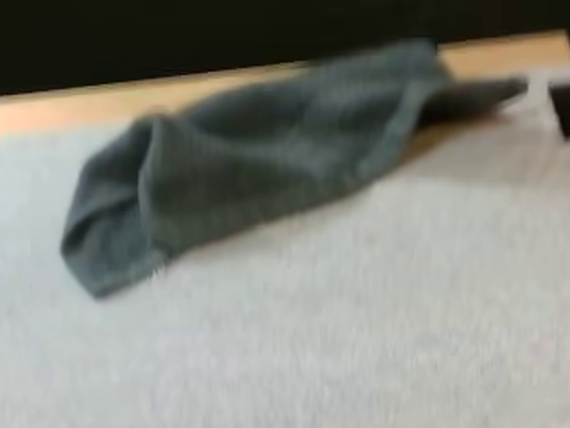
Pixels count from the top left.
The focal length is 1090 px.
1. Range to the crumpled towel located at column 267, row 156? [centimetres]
64.6
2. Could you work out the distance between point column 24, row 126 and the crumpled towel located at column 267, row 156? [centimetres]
20.7
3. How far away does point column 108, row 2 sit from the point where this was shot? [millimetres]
1153
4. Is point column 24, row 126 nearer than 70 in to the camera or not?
yes
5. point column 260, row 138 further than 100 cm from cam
no
